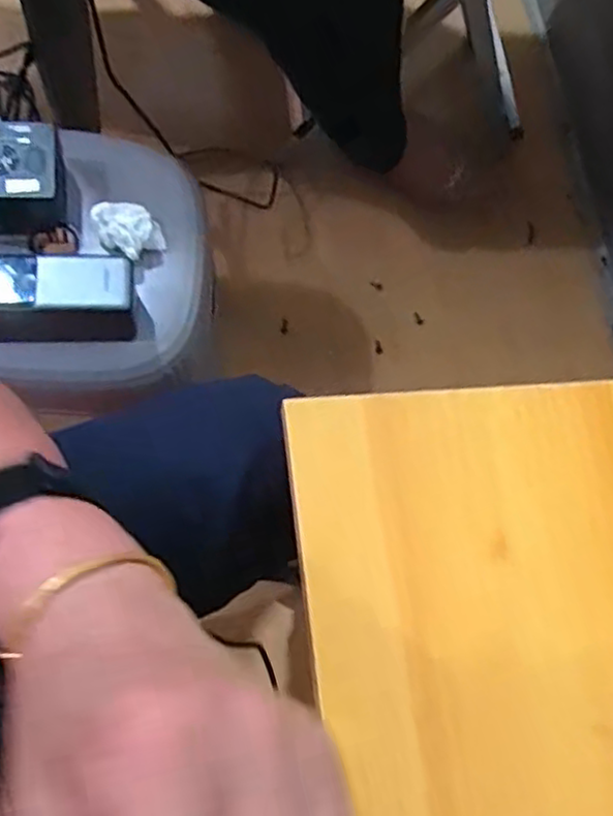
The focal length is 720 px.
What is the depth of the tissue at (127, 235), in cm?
62.4
